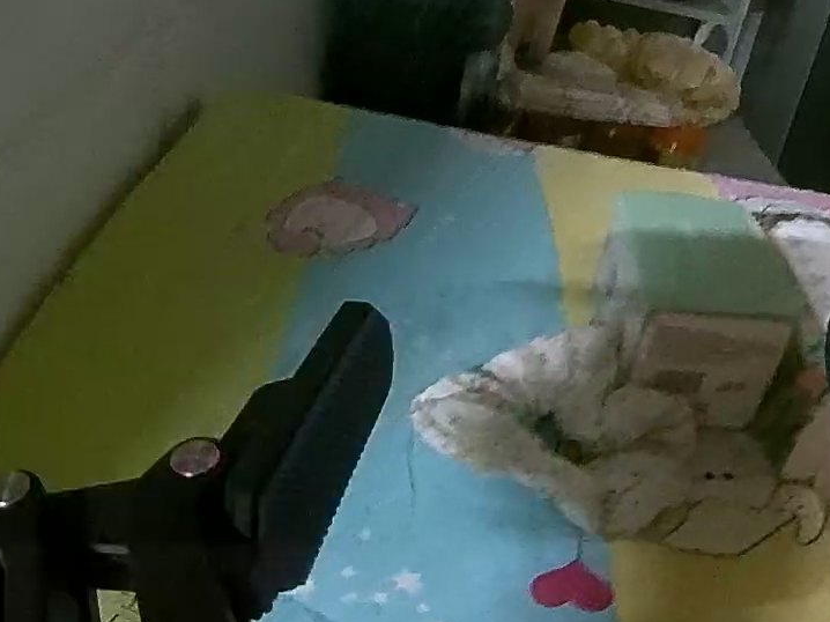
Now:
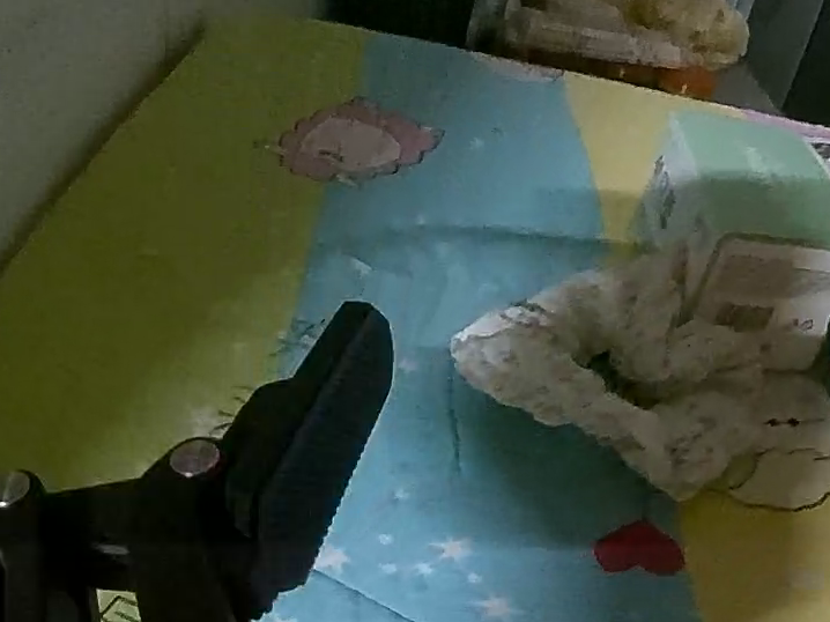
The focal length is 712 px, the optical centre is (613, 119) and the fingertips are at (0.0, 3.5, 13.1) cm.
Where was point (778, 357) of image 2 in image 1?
[716, 415]
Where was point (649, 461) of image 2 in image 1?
[582, 511]
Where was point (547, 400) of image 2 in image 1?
[490, 457]
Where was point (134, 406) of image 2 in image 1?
[127, 459]
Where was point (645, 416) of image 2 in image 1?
[579, 472]
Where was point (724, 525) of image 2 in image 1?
[653, 568]
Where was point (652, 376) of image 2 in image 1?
[590, 435]
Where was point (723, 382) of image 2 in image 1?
[655, 440]
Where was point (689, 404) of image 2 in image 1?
[622, 460]
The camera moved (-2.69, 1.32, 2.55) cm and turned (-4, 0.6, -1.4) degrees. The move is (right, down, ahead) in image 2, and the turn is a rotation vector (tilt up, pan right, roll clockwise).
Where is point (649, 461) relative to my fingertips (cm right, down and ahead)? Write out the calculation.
Same point in image 1: (582, 511)
Lens distortion: too large to triangulate
Estimated depth ≈ 19.3 cm
Right of the camera ≈ 1.0 cm
Down from the camera ≈ 10.1 cm
Offset = (right, down, depth) - fingertips = (1.0, 10.1, 19.3) - (0.0, 3.5, 13.1) = (1.0, 6.6, 6.2) cm
Between the fingers? no
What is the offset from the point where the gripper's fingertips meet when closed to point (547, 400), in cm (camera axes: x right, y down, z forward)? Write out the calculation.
Same point in image 1: (490, 457)
Lens distortion: too large to triangulate
Estimated depth ≈ 19.1 cm
Right of the camera ≈ -1.9 cm
Down from the camera ≈ 8.0 cm
Offset = (right, down, depth) - fingertips = (-1.9, 8.0, 19.1) - (0.0, 3.5, 13.1) = (-1.9, 4.5, 6.0) cm
Between the fingers? no
